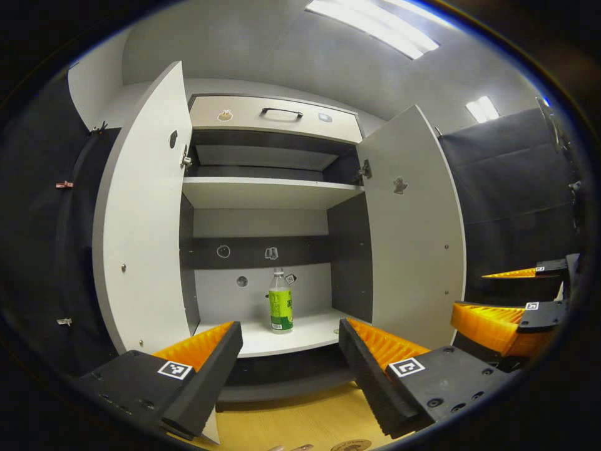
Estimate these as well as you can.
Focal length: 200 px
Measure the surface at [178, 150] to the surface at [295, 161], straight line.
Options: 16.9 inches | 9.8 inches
16.9 inches
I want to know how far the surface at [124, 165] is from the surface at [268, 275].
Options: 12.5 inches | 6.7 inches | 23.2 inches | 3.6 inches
23.2 inches
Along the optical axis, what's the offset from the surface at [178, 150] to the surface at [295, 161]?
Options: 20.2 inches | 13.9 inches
13.9 inches
